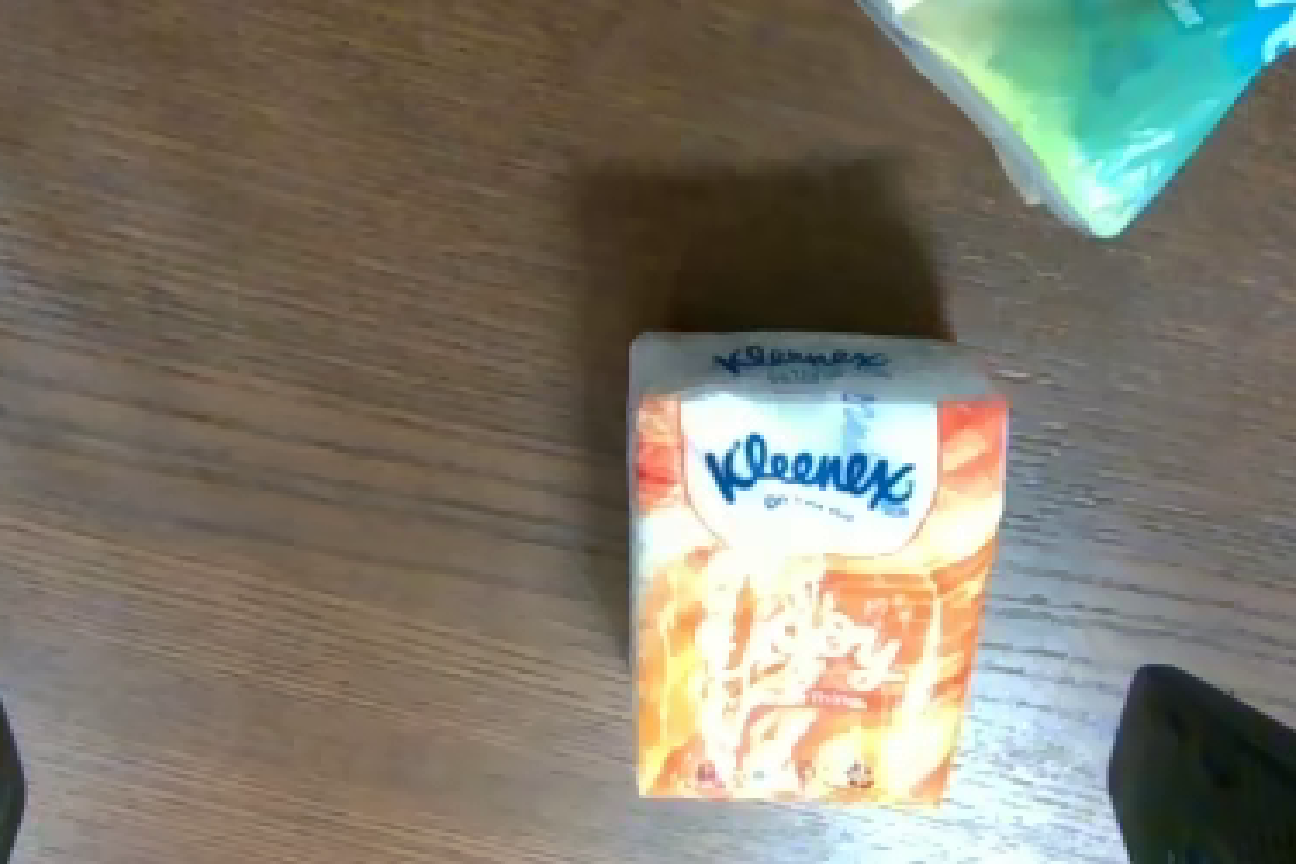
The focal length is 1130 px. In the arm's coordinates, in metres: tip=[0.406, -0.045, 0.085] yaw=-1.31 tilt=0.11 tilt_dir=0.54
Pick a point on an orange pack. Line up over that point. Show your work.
Orange pack: at (820, 440)
Where the gripper would land: (588, 350)
Gap right in the picture ≈ 0.032 m
Gap up in the picture ≈ -0.001 m
Picture right, in the arm's axes = (cos(yaw), sin(yaw)) = (cos(-1.31), sin(-1.31)) = (0.258, -0.966)
Picture up, in the arm's axes = (-sin(yaw), cos(yaw)) = (0.966, 0.258)
Move = gap right × picture right + gap up × picture up = 0.032 × (0.258, -0.966) + (-0.001) × (0.966, 0.258) = (0.007, -0.031) m
New position = tip + move = (0.406, -0.045) + (0.007, -0.031) = (0.413, -0.076) m
Distance to move = √(0.007² + (-0.031)²) = 0.032 m
Lined up before the move (within 0.02 m)? 0.032 ≥ 0.02, so no
